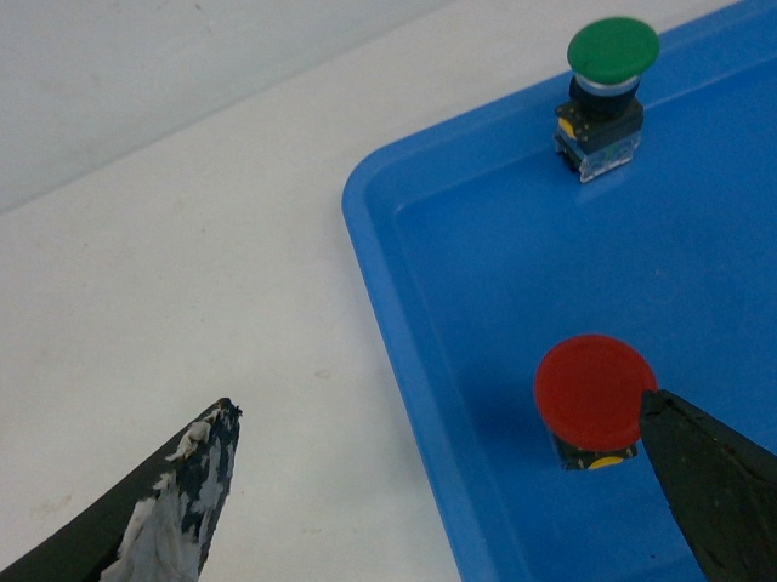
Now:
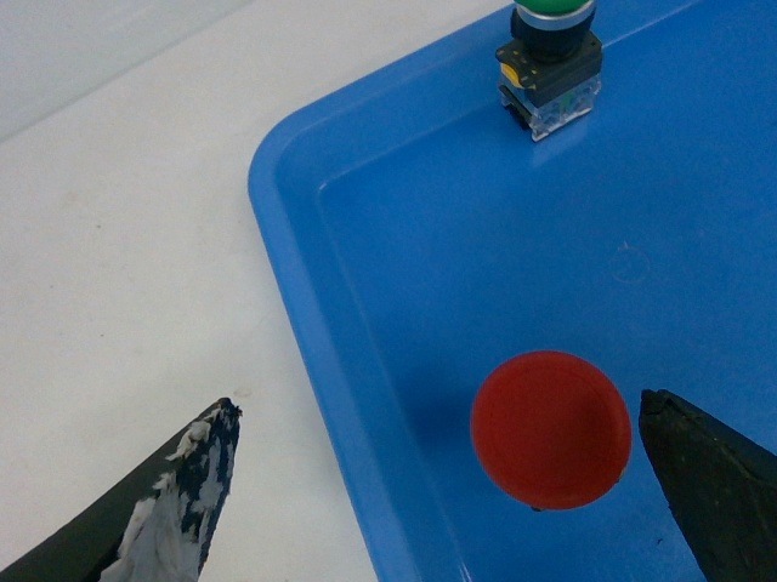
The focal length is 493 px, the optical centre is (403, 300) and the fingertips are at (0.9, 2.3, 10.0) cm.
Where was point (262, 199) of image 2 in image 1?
[353, 214]
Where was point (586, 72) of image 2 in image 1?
[629, 129]
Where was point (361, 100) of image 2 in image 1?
[439, 140]
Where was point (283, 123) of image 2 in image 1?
[373, 154]
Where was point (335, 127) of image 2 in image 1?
[415, 161]
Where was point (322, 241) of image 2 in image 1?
[399, 253]
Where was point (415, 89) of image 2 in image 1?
[483, 134]
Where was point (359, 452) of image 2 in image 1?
[434, 432]
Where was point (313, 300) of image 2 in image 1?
[396, 297]
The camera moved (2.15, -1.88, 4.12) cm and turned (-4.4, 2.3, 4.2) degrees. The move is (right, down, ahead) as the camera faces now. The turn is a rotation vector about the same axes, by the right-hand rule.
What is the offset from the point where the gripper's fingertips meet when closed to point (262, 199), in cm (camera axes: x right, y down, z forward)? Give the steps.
Same point in image 1: (353, 214)
Lens distortion: small
Without the rotation = (353, 214) rotated by (4.4, -2.3, -4.2) degrees = (324, 179)
Parallax in x = 324 - 262 = 62 px
Pixels from centre = 324 - 403 = -79 px
Depth = (focal length * move right - pixels from centre * move ahead) / parallax = (493 * 2.15 - (-79) * 4.12) / 62 = (1059.95 - (-325.48)) / 62 = 1385.43 / 62 = 22.3 cm
Right of the camera = (x - centre x) * depth / focal length = (262 - 403) * 22.3 / 493 = -6.4 cm
Down from the camera = (y - centre y) * depth / focal length = (199 - 300) * 22.3 / 493 = -4.6 cm
From the fingertips = (right, down, depth) - fingertips = (-6.4, -4.6, 22.3) - (0.9, 2.3, 10.0) = (-7.3, -6.9, 12.3) cm
Between the fingers? no
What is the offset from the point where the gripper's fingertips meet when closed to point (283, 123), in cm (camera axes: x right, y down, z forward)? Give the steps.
Same point in image 1: (373, 154)
Lens distortion: small
Without the rotation = (373, 154) rotated by (4.4, -2.3, -4.2) degrees = (340, 115)
Parallax in x = 340 - 283 = 57 px
Pixels from centre = 340 - 403 = -63 px
Depth = (focal length * move right - pixels from centre * move ahead) / parallax = (493 * 2.15 - (-63) * 4.12) / 57 = (1059.95 - (-259.56)) / 57 = 1319.51 / 57 = 23.1 cm
Right of the camera = (x - centre x) * depth / focal length = (283 - 403) * 23.1 / 493 = -5.6 cm
Down from the camera = (y - centre y) * depth / focal length = (123 - 300) * 23.1 / 493 = -8.3 cm
From the fingertips = (right, down, depth) - fingertips = (-5.6, -8.3, 23.1) - (0.9, 2.3, 10.0) = (-6.5, -10.6, 13.1) cm
Between the fingers? no
